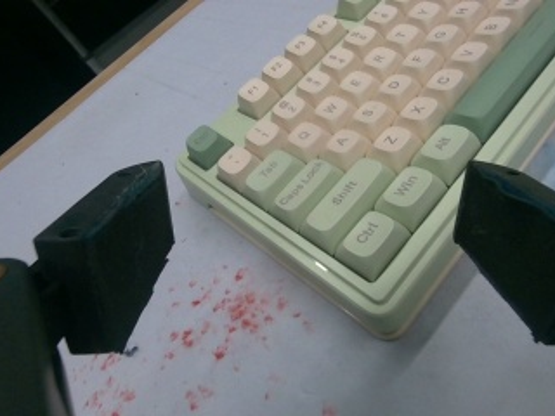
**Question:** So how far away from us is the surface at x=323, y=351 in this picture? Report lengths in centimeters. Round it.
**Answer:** 14 centimeters

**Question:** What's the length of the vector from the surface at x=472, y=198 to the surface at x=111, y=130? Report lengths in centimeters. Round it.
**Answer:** 31 centimeters

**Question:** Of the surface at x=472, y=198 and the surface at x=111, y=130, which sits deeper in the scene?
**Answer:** the surface at x=111, y=130

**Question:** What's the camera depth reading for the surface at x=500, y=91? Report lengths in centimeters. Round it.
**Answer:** 14 centimeters

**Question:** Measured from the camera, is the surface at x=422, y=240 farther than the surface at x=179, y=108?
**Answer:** no

